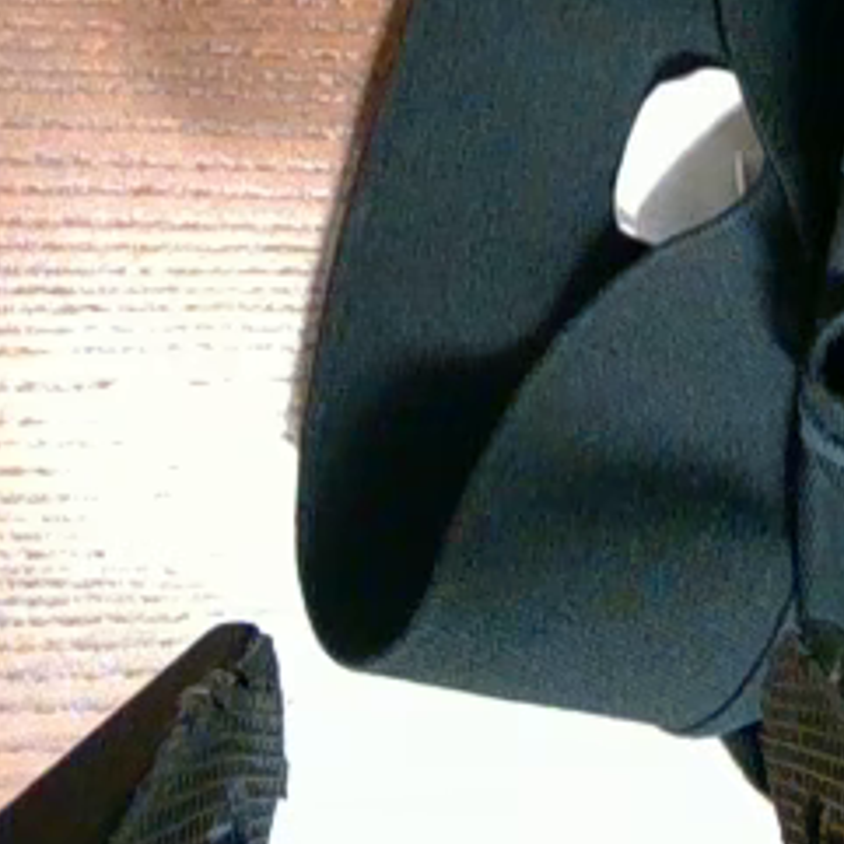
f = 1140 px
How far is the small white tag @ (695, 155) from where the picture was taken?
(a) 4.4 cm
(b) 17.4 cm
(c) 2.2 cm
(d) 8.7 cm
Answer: b
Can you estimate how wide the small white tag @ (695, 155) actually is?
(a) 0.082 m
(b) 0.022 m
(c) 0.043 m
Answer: b
